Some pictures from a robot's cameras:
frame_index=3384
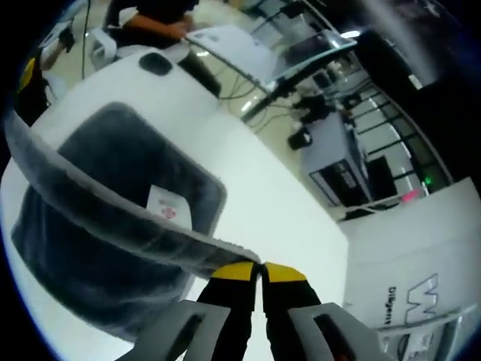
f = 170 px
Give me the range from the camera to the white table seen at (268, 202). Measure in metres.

0.42 metres

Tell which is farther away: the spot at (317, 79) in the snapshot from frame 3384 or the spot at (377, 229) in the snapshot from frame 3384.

the spot at (317, 79) in the snapshot from frame 3384

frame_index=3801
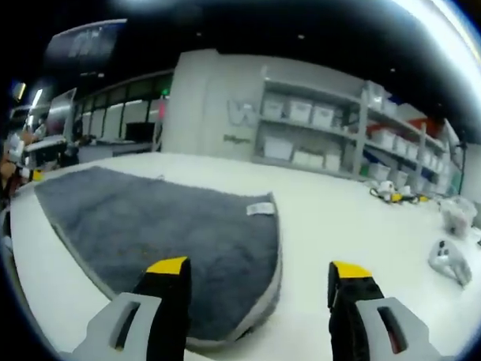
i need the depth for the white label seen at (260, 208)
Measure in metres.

0.32 metres

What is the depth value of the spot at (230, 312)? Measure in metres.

0.10 metres

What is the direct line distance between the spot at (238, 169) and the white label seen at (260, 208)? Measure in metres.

0.51 metres

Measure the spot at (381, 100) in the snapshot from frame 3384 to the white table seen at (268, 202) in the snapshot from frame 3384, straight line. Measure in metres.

6.37 metres

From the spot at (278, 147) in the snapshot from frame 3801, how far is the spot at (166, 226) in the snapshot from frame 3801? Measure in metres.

2.50 metres

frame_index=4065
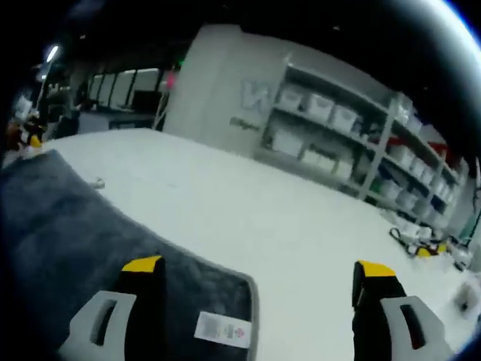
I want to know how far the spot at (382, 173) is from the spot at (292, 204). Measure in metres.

3.26 metres

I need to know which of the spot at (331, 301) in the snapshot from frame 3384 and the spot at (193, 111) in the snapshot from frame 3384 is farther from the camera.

the spot at (331, 301) in the snapshot from frame 3384

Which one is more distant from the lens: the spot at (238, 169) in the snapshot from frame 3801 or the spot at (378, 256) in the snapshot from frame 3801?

the spot at (238, 169) in the snapshot from frame 3801

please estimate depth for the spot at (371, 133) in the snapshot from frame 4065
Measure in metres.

2.26 metres

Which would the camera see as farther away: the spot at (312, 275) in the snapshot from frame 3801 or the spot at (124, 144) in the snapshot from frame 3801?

the spot at (124, 144) in the snapshot from frame 3801

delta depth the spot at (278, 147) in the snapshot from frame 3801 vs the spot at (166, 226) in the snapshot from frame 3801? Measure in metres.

2.32 metres

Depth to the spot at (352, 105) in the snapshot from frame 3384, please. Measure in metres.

2.48 metres

